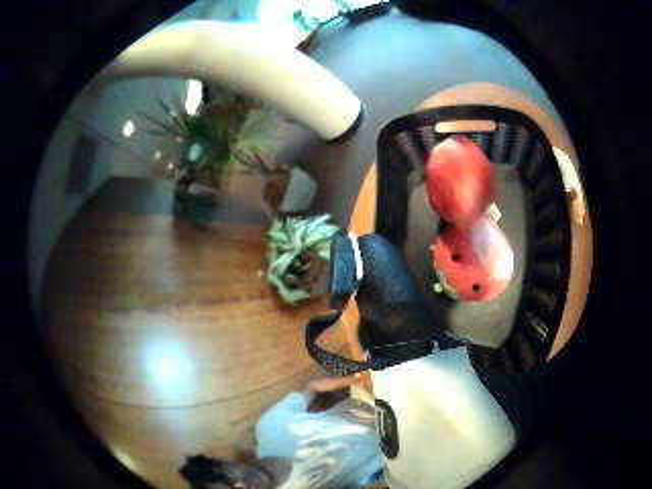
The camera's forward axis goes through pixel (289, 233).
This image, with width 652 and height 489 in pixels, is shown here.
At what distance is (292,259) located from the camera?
1.033m
